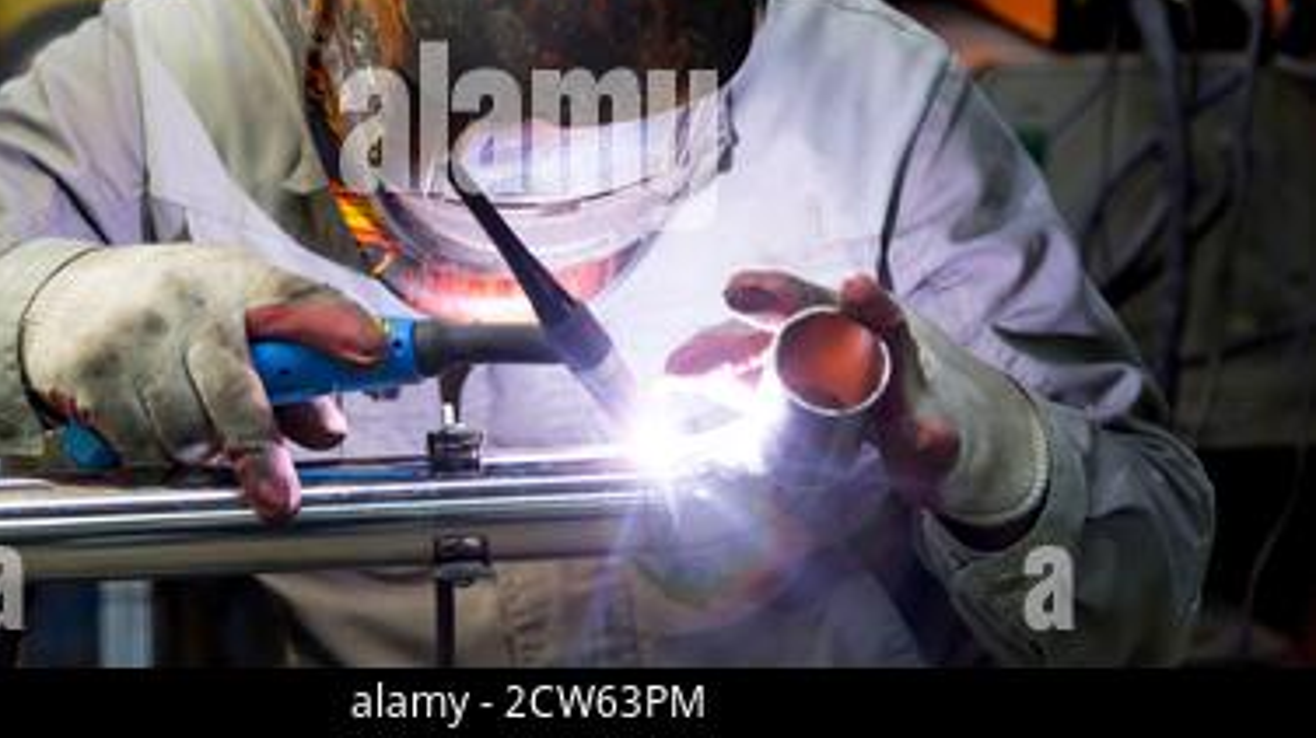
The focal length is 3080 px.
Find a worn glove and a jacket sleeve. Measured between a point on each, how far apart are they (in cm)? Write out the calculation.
Worn glove: pixel (922, 407), depth ≈ 140.3 cm
Jacket sleeve: pixel (1076, 393), depth ≈ 162.7 cm
Gap in the image plane ≈ 11.0 cm
Depth gap = 162.7 - 140.3 = 22.4 cm
Total distance = √(gap in the image plane² + depth gap²) = √(11.0² + 22.4²) = 25.0 cm
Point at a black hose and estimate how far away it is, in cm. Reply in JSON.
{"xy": [1170, 169], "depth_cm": 234.4}
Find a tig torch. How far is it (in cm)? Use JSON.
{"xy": [442, 348], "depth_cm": 133.3}
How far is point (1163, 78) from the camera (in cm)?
234.6
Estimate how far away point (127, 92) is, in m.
1.74
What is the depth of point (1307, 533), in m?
2.69
